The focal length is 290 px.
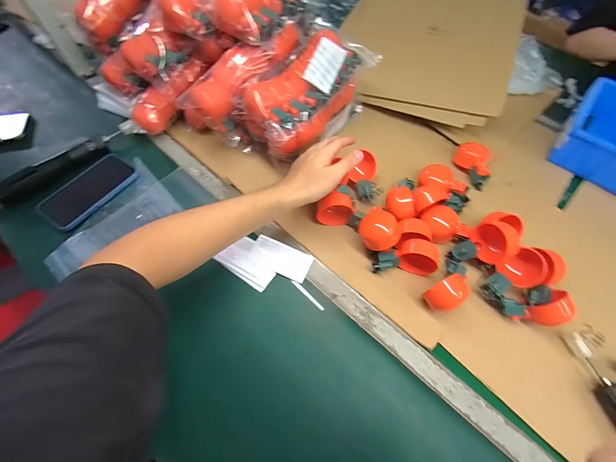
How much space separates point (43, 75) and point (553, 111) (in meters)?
1.262

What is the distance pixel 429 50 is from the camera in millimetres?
707

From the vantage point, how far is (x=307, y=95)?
504 millimetres

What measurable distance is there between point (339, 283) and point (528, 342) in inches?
11.66

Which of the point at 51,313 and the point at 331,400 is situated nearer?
the point at 51,313

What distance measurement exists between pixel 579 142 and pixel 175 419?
2.688 feet

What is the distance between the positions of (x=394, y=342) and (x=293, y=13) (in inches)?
22.10

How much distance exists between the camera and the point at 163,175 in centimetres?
55.5

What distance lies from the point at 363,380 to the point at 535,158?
0.588 meters

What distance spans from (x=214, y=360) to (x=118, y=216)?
0.315 meters

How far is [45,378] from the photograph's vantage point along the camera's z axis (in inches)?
7.18

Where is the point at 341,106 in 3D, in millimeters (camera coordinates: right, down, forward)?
(66, -246, 568)

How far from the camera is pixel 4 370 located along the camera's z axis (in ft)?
0.599

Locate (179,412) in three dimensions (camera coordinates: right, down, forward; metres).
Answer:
(-0.156, 0.220, 0.349)

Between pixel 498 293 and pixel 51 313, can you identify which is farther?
pixel 498 293

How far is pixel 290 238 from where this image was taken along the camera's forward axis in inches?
20.66

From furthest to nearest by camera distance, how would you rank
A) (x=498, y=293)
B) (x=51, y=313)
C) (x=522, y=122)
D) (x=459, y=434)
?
(x=522, y=122)
(x=498, y=293)
(x=459, y=434)
(x=51, y=313)

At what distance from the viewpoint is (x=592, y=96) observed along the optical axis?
57.1cm

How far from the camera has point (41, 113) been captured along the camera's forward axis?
24.22 inches

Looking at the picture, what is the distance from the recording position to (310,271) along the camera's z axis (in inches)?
18.59

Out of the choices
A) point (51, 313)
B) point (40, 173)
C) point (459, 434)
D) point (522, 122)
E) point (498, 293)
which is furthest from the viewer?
point (522, 122)

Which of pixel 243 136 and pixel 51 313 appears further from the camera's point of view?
pixel 243 136

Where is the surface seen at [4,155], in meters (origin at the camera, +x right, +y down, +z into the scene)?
(-0.598, -0.148, 0.566)
